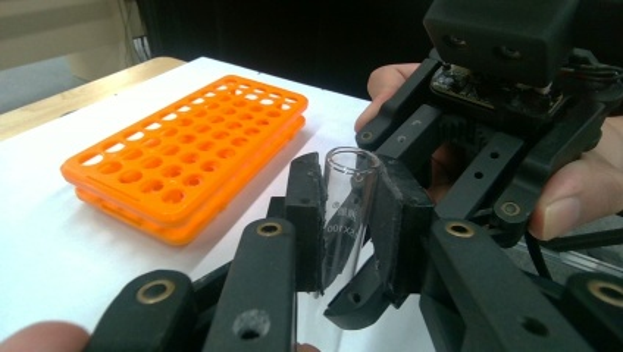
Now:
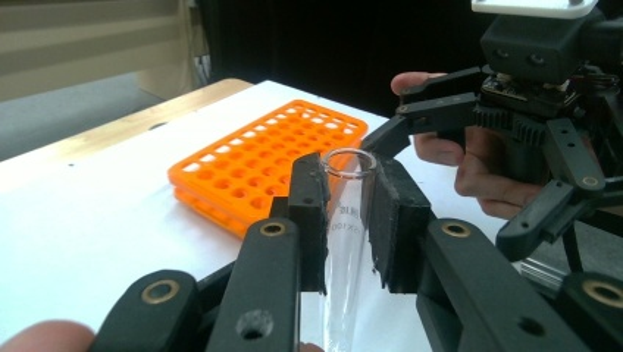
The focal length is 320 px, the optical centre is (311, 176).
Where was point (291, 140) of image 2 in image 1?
[220, 120]
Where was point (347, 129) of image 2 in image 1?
[284, 105]
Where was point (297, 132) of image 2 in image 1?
[227, 111]
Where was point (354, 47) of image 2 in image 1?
[302, 20]
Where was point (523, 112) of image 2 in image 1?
moved
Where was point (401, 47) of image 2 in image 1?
[350, 18]
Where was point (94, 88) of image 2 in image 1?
[17, 77]
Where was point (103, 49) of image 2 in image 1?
[16, 29]
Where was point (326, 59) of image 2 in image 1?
[274, 34]
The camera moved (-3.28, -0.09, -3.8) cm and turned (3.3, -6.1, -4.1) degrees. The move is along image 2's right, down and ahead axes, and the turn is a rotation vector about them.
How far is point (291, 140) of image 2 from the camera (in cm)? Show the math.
Match in image 1: (220, 120)
Lens distortion: small
With the camera's turn undone = (220, 120) rotated by (-3.3, 6.1, 4.1) degrees = (260, 135)
Shift in x = 260 - 291 = -31 px
Pixels from centre = 260 - 311 = -51 px
Depth = (focal length · move right - pixels from centre · move ahead) / shift = (320 · (-3.28) - (-51) · (-3.8)) / (-31) = (-1049.6 - 193.8) / (-31) = -1243.4 / (-31) = 40.1 cm
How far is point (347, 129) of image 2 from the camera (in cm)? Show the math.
Match in image 1: (284, 105)
Lens distortion: small
With the camera's turn undone = (284, 105) rotated by (-3.3, 6.1, 4.1) degrees = (323, 124)
Shift in x = 323 - 347 = -24 px
Pixels from centre = 323 - 311 = 12 px
Depth = (focal length · move right - pixels from centre · move ahead) / shift = (320 · (-3.28) - 12 · (-3.8)) / (-24) = (-1049.6 - (-45.6)) / (-24) = -1004 / (-24) = 41.8 cm
